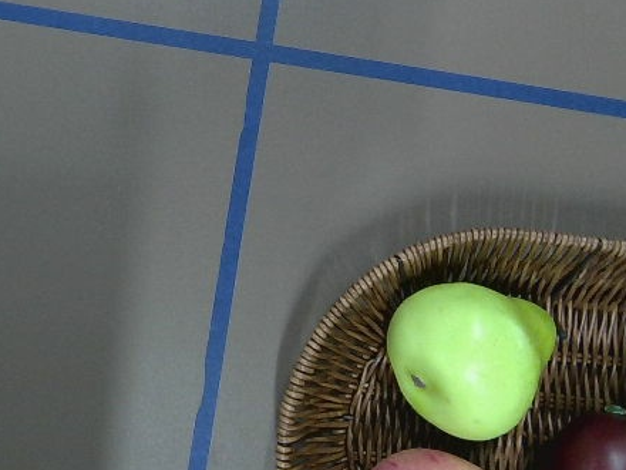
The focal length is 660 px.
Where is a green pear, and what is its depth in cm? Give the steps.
Position in the image: (471, 346)
Edge pixels: (436, 425), (491, 289)
Size in pixels = sqrt((491 - 436)^2 + (425 - 289)^2) = 147 px
True size ≈ 7.2 cm
Depth = focal length * true size / size in pixels = 660 * 7.2 / 147 = 32.3 cm
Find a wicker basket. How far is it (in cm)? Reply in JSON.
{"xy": [608, 292], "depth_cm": 35.2}
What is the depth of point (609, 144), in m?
0.378
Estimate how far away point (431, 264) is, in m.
0.341
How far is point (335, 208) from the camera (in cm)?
37.3
